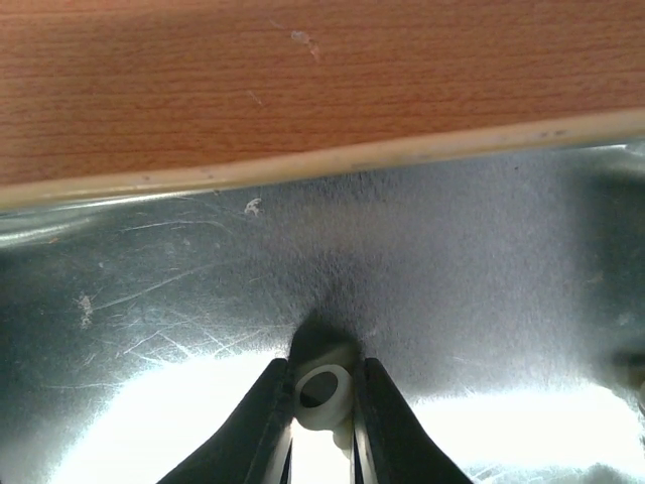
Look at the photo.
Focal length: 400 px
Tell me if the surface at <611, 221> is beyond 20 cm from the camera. No.
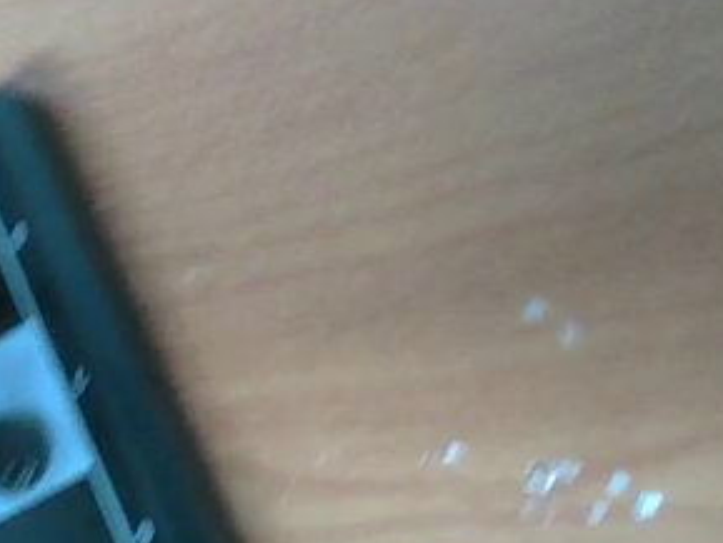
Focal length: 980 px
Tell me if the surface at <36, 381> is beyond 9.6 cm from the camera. Yes.
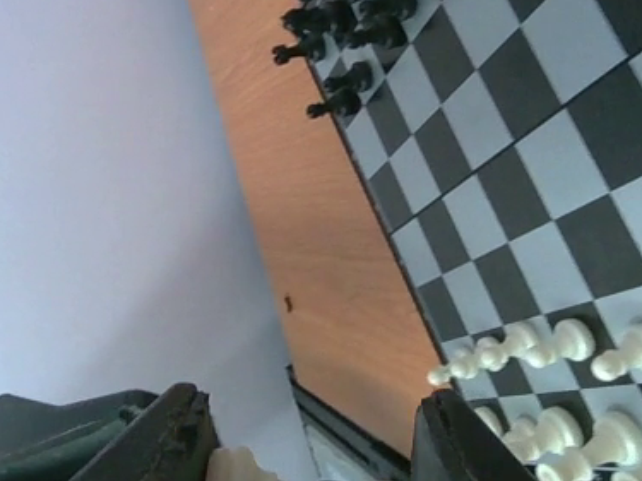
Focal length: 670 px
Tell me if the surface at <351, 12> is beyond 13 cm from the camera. Yes.
